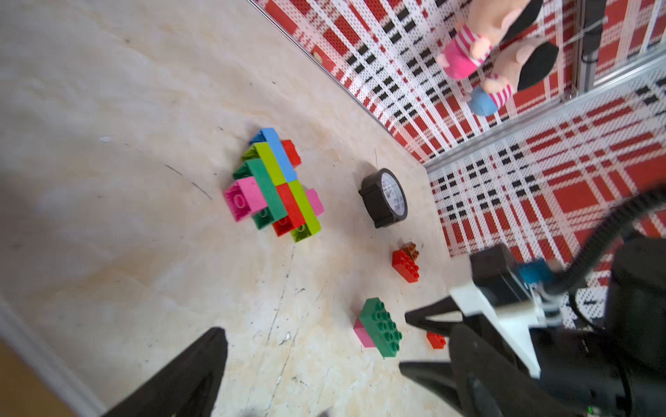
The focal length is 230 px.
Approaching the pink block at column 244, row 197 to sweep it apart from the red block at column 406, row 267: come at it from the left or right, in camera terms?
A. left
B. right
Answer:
B.
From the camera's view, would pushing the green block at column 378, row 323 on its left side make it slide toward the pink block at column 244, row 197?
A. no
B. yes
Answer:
A.
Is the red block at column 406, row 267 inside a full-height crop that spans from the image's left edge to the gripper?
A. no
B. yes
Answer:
A.
